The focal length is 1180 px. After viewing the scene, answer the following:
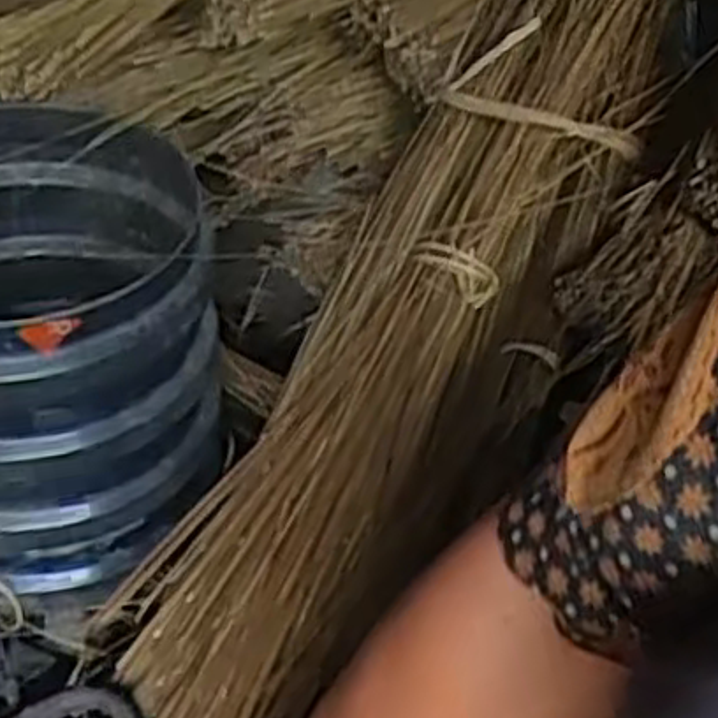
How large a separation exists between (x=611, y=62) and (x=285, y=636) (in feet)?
1.749

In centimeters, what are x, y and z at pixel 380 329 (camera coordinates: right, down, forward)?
(1.6, -2.0, 83.8)

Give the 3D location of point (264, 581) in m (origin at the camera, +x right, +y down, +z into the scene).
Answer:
(-0.062, 0.146, 0.764)

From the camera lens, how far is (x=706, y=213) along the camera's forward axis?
83.6 centimetres

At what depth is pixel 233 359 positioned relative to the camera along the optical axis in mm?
910

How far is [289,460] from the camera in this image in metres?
0.799

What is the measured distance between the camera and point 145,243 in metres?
0.914

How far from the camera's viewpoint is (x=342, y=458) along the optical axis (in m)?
0.801

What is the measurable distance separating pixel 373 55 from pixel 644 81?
0.720 ft

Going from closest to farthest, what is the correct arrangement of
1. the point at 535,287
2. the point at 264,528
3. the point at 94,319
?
the point at 94,319, the point at 264,528, the point at 535,287

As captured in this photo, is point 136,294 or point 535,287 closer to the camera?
point 136,294

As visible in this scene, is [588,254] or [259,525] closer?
[259,525]

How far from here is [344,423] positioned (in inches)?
31.90

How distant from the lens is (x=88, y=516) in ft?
2.555

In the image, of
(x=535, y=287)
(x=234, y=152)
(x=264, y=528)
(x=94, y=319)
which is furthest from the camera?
(x=234, y=152)

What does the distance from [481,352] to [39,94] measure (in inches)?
14.46

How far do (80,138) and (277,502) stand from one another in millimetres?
296

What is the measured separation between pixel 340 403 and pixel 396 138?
0.278m

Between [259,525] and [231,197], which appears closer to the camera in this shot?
[259,525]

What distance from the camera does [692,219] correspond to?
83.7cm

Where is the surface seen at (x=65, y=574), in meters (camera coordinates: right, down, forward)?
(-0.202, 0.149, 0.803)

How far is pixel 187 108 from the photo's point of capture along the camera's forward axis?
0.891 metres

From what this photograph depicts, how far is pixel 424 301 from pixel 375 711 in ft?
1.461
